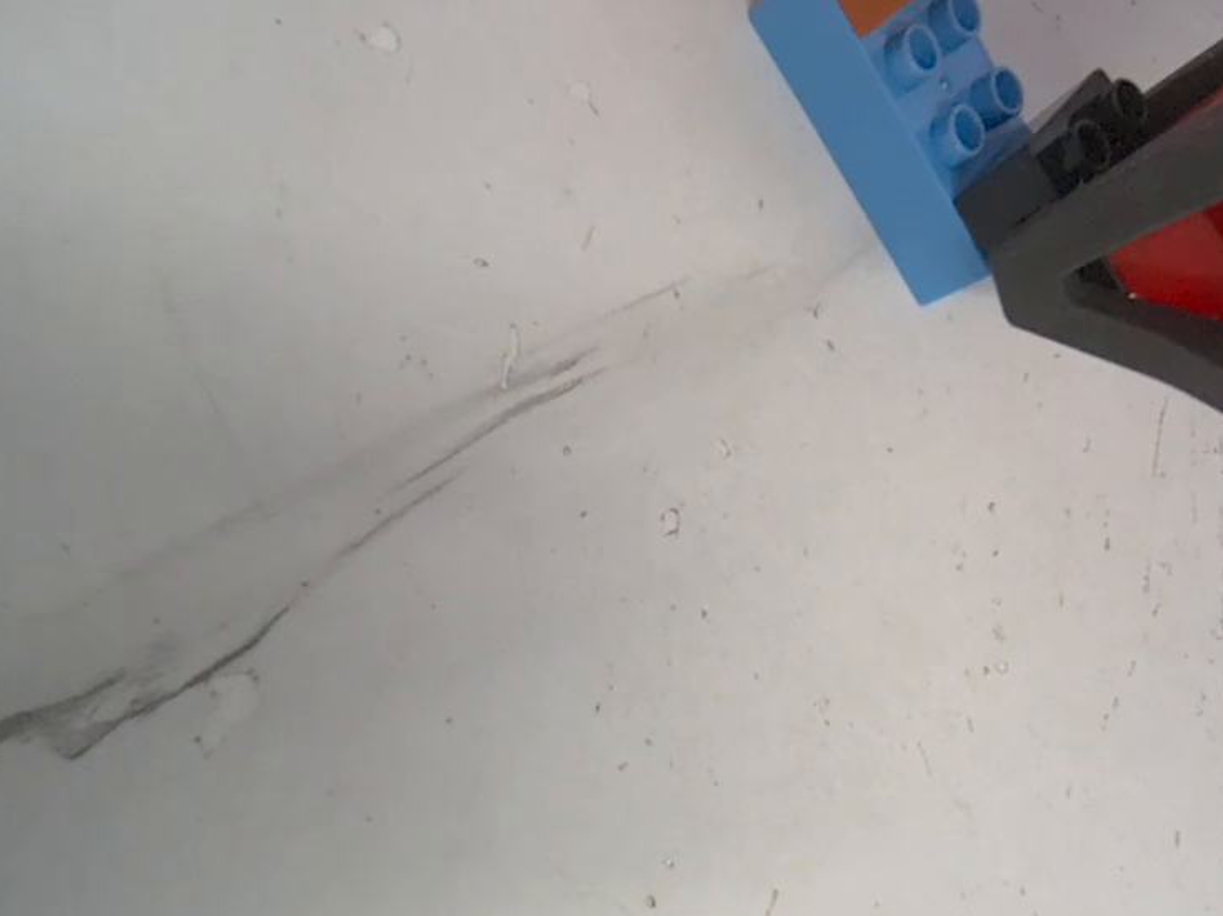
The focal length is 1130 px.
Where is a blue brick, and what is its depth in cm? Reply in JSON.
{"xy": [903, 95], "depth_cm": 20.8}
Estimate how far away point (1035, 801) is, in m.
0.23
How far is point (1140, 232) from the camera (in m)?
0.18
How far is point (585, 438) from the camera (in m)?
0.18
